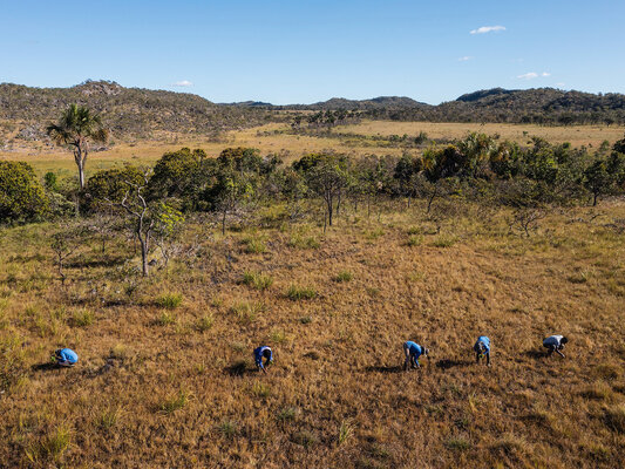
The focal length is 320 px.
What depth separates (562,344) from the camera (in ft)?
34.1

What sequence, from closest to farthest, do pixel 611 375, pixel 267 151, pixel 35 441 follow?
pixel 35 441
pixel 611 375
pixel 267 151

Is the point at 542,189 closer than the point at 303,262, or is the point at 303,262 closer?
the point at 303,262

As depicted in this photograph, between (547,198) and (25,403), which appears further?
(547,198)

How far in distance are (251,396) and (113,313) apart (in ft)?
23.8

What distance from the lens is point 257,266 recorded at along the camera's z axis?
56.4 feet

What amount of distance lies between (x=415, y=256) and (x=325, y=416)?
502 inches

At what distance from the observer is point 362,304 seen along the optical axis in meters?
13.7

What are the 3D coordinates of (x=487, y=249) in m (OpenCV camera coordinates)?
(10.86, 0.91, 20.27)

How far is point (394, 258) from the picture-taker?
60.7ft

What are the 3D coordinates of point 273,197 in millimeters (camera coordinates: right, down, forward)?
(-4127, -3908, 33771)

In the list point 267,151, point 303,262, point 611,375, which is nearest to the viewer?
point 611,375

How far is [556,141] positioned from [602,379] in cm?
7312

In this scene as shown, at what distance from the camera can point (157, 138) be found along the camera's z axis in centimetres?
7430

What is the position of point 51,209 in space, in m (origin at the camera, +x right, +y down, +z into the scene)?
(-19.62, -1.89, 23.45)

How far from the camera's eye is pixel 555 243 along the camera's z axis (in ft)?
68.2

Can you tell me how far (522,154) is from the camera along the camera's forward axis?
4092cm

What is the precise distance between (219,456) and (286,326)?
545cm

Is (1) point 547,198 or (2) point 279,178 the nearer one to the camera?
(1) point 547,198

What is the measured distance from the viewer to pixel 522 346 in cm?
1090

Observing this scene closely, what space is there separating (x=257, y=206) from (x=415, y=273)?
17.7 m

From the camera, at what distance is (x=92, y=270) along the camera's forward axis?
15754 mm

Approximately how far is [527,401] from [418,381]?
2691 mm
